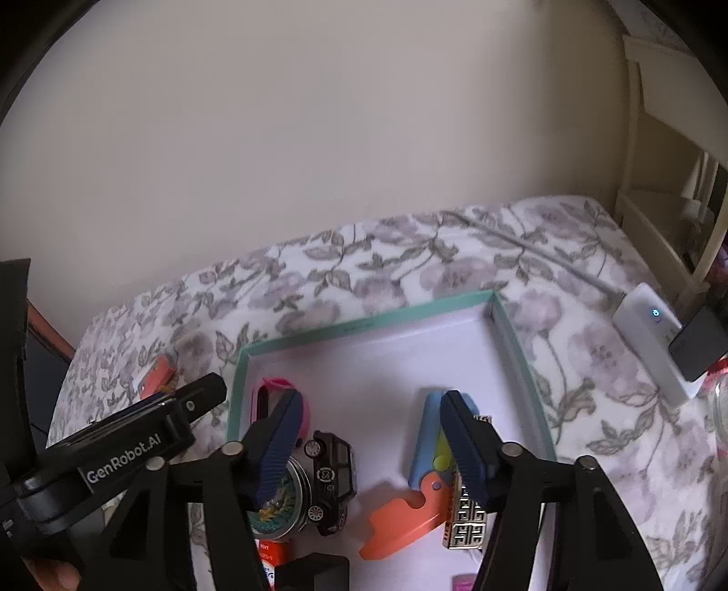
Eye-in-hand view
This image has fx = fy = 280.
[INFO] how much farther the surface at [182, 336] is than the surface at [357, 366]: 10.3 centimeters
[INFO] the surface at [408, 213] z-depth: 36.5 centimeters
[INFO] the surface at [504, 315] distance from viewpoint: 19.7 centimeters
